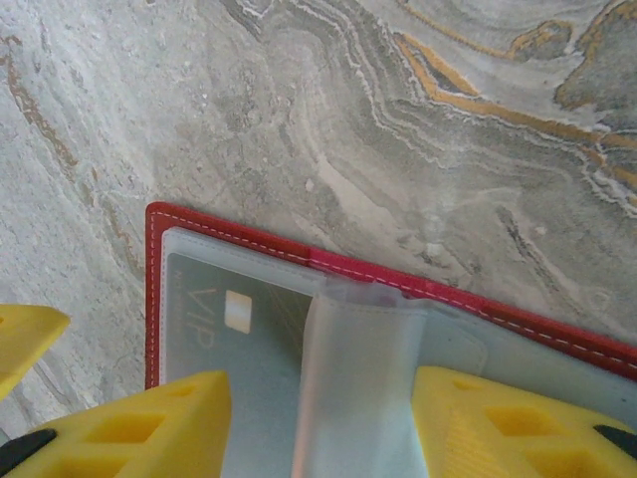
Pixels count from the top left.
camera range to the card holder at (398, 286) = 9.2 centimeters.
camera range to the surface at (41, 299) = 17.7 centimeters.
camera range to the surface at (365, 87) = 8.8 centimeters.
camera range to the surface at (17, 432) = 22.1 centimeters.
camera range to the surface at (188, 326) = 11.6 centimeters.
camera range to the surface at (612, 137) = 6.9 centimeters.
